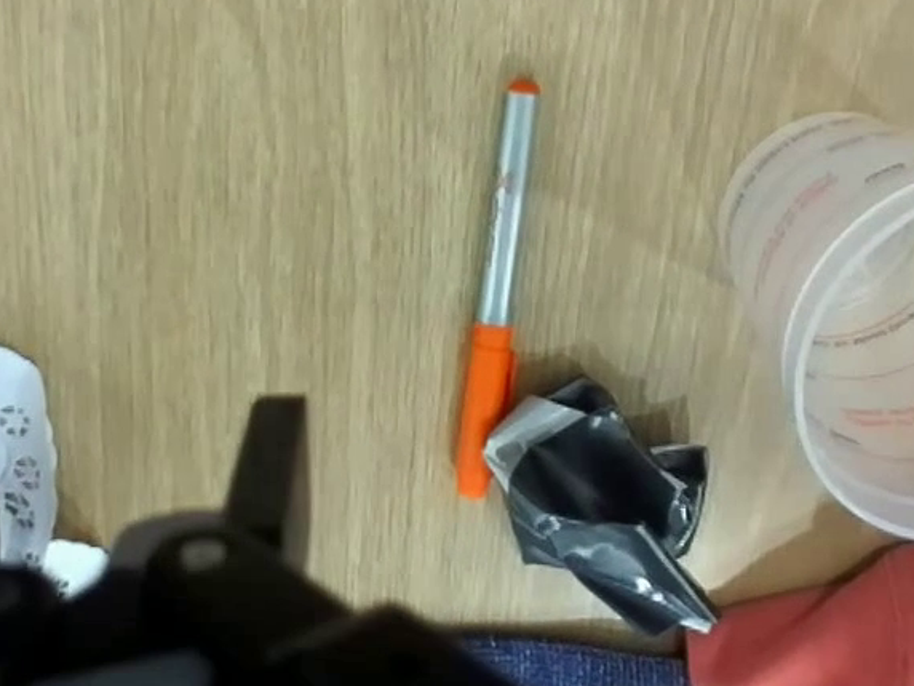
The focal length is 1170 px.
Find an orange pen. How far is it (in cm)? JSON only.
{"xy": [488, 379], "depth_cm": 36.7}
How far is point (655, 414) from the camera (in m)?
0.390
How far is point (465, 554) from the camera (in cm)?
40.3
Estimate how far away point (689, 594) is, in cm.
38.3
